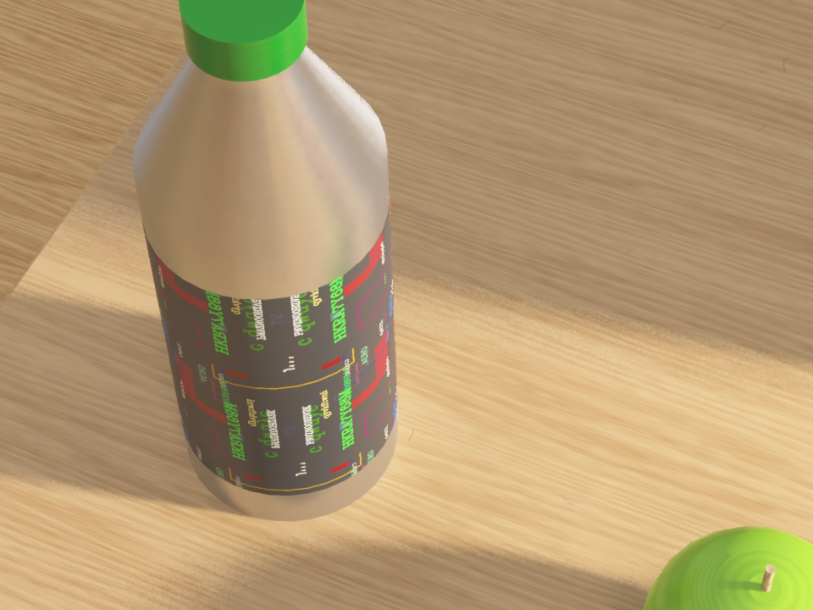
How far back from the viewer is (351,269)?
522mm

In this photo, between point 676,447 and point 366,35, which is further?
point 366,35

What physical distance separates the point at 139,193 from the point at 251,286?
0.038 meters

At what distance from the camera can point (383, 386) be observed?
0.580 meters

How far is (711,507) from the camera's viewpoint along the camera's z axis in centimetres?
60.5

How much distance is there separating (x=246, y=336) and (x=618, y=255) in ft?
0.583

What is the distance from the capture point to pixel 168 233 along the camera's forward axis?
508 millimetres

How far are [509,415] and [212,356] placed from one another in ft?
0.398

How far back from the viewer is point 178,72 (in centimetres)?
71.8

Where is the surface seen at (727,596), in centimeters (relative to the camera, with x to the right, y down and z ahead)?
(8.4, 7.6, 52.4)

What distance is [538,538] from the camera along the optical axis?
1.967 ft

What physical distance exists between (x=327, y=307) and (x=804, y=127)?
24.2cm

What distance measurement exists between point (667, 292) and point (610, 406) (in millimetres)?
49

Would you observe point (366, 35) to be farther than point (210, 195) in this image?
Yes

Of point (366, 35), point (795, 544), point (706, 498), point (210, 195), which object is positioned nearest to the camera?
point (210, 195)

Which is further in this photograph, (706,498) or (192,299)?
(706,498)

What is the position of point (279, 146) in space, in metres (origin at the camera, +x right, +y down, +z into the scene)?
(-0.031, -0.039, 0.490)

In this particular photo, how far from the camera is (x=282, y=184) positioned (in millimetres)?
494

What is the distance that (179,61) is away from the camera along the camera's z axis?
2.366ft

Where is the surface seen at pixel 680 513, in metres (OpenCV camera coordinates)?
(0.083, 0.063, 0.604)

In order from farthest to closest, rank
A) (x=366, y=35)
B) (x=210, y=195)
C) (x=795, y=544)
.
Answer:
1. (x=366, y=35)
2. (x=795, y=544)
3. (x=210, y=195)

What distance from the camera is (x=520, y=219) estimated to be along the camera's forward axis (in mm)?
674

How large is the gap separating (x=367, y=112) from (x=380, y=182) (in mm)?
20
